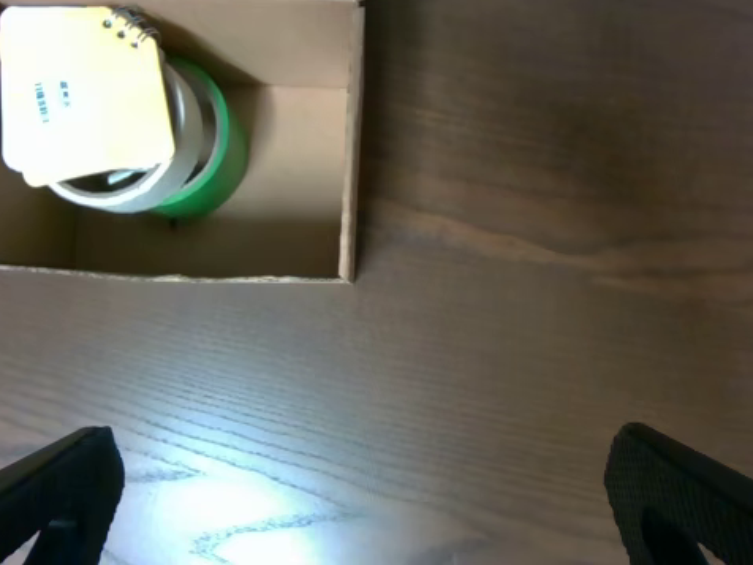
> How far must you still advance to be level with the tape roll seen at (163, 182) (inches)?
Roughly 7.5in.
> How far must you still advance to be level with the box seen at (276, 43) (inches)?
Roughly 9.5in.
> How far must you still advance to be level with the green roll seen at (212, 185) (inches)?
Roughly 8.8in.
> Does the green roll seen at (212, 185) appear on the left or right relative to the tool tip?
Hmm, left.
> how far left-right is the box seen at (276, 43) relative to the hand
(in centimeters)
Close to 4.9cm to the left.
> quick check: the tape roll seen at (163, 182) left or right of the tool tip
Easy: left.
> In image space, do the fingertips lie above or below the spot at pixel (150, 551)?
In the picture, the fingertips are above the spot at pixel (150, 551).
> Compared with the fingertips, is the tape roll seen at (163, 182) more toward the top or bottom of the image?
The tape roll seen at (163, 182) is nearer the top of the image than the fingertips.
